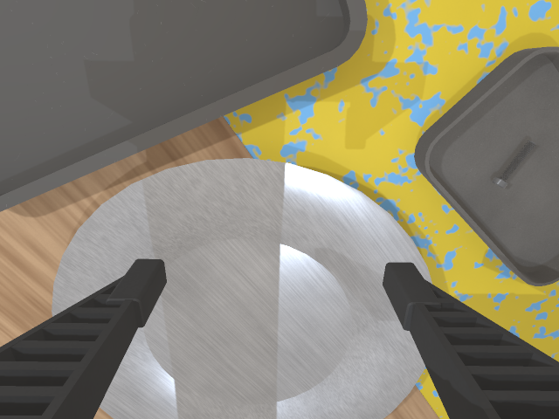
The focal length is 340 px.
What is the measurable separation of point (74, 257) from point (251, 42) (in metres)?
0.164

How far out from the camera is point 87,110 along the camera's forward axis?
0.185 m

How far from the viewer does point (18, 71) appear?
0.177 meters

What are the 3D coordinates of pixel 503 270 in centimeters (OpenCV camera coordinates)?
(15.4, 4.2, 23.1)

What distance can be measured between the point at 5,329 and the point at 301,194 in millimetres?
239

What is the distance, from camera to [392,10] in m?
0.171

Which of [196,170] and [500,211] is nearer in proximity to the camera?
[196,170]

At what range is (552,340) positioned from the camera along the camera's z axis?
255 mm

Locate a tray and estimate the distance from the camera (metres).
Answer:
(491, 153), 0.197 metres

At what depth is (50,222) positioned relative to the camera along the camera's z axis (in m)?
0.213

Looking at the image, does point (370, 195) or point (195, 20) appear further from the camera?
point (370, 195)

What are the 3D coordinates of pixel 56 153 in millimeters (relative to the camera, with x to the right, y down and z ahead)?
(-129, -32, 194)

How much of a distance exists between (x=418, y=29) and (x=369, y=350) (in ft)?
0.685

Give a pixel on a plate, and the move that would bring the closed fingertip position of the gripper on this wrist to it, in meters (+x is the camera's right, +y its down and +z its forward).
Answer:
(251,294), offset (-0.017, 0.034, 0.100)

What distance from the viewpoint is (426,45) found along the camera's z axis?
177 mm

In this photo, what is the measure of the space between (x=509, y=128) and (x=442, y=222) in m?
0.065

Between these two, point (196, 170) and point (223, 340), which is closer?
point (196, 170)

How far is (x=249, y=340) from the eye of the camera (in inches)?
9.69

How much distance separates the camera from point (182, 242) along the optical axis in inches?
8.35
